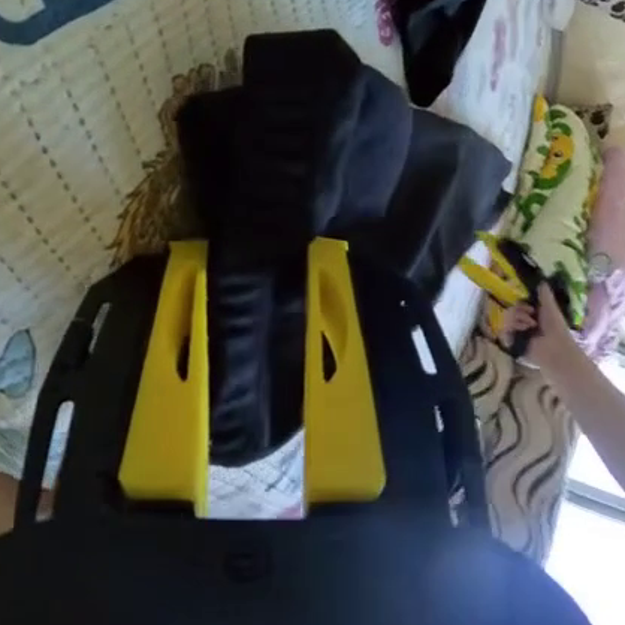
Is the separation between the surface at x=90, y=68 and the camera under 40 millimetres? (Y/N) N.
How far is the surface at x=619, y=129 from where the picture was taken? 1596 millimetres.
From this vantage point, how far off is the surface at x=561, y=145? 1255 millimetres.
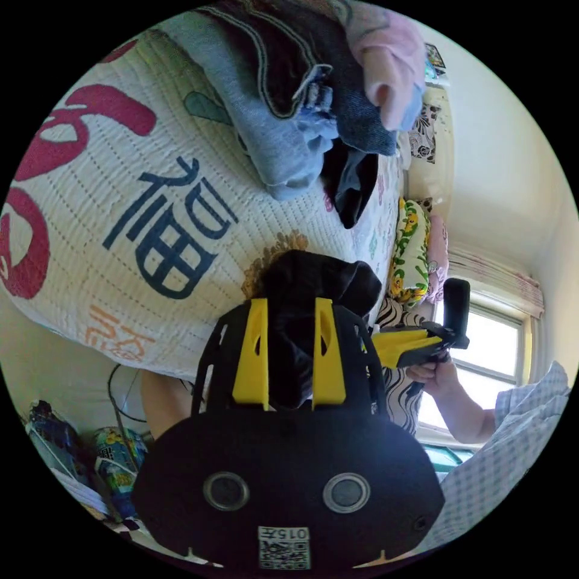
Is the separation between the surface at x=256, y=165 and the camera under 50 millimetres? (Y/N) N.
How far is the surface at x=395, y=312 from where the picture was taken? 1247 millimetres.
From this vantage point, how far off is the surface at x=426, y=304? 1315 millimetres.
